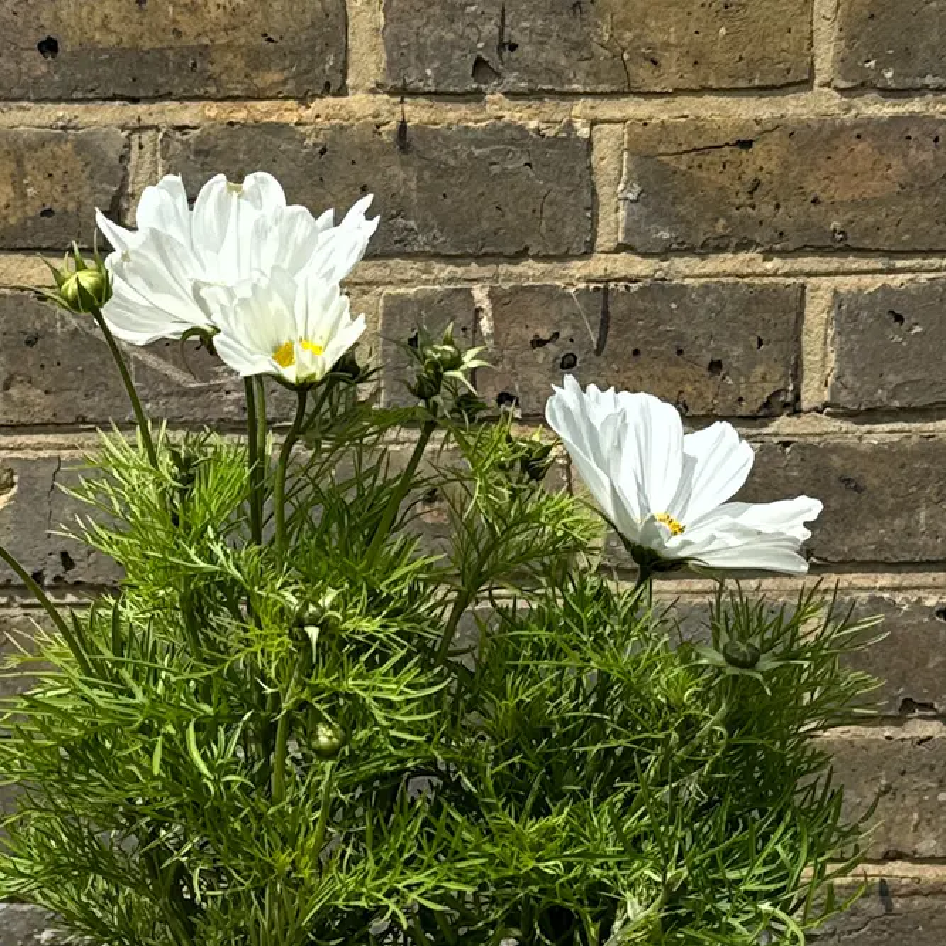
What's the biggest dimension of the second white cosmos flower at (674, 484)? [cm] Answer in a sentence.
Physically, the second white cosmos flower at (674, 484) is about 9.9 cm in length.
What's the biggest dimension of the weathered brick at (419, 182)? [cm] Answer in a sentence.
Physically, the weathered brick at (419, 182) is about 20.3 cm in length.
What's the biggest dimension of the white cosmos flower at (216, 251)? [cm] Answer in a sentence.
Physically, the white cosmos flower at (216, 251) is about 8.4 cm in length.
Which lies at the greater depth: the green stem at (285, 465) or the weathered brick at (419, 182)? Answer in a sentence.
For the green stem at (285, 465) versus the weathered brick at (419, 182), the deeper object is the weathered brick.
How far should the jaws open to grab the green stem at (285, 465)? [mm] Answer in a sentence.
The estimated width of the green stem at (285, 465) is 4 mm.
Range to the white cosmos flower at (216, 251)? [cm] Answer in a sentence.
The camera sees the white cosmos flower at (216, 251) at a depth of 57.9 cm.
